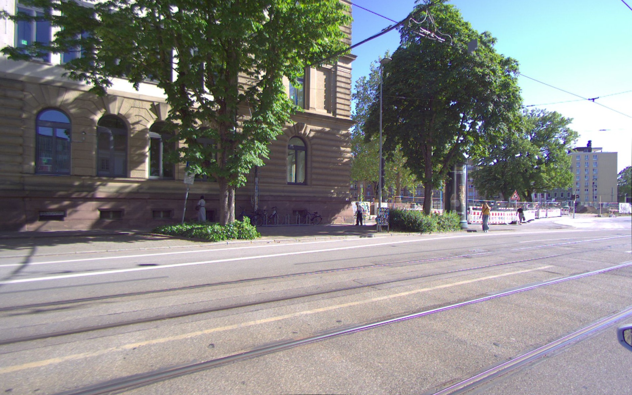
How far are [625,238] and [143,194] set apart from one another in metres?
22.4

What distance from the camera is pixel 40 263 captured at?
24.2 ft

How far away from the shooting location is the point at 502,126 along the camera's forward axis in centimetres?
1629

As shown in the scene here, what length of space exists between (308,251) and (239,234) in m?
4.18

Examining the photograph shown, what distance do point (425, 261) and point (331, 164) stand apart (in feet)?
48.0

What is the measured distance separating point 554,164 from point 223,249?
71.2m

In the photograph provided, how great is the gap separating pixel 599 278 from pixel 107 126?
1922 cm

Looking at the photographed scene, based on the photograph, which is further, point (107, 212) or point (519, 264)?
point (107, 212)

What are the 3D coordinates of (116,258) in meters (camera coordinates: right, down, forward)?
(-5.07, 1.43, 8.14)

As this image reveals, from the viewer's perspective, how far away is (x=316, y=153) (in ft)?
70.4

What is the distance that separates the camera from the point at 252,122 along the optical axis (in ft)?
40.2

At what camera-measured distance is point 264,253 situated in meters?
8.88

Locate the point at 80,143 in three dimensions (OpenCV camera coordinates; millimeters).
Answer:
(-11093, -2542, 15083)

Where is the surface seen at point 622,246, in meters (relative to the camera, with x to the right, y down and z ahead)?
(10.59, 1.57, 11.29)

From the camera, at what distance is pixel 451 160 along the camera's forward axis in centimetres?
2060

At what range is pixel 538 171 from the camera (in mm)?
60558

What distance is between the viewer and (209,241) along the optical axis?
11.6m

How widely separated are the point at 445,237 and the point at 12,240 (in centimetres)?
1602

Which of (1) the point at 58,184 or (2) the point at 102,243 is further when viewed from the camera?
(1) the point at 58,184

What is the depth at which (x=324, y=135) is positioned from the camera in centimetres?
2190

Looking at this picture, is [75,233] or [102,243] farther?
[75,233]

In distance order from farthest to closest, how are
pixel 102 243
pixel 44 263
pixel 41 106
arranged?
pixel 41 106 > pixel 102 243 > pixel 44 263

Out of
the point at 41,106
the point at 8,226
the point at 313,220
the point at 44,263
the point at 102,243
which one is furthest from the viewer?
the point at 313,220
